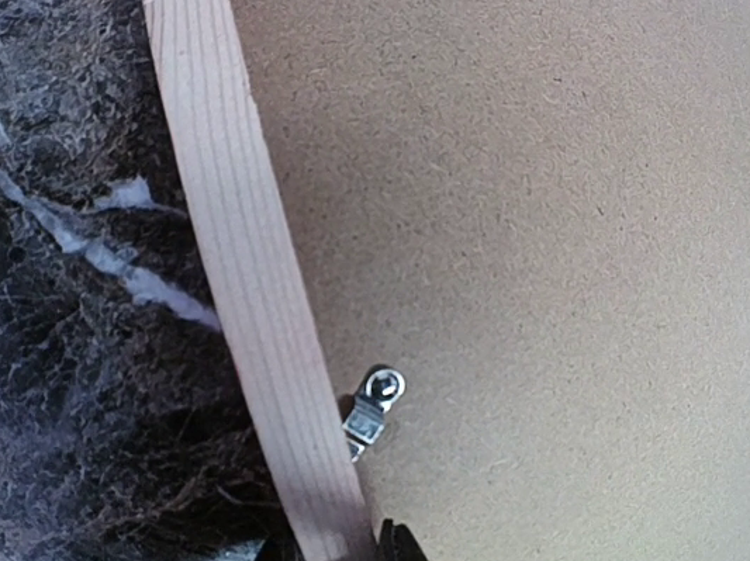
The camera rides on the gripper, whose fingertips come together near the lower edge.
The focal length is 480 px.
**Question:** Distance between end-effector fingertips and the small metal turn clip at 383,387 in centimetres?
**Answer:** 3.6

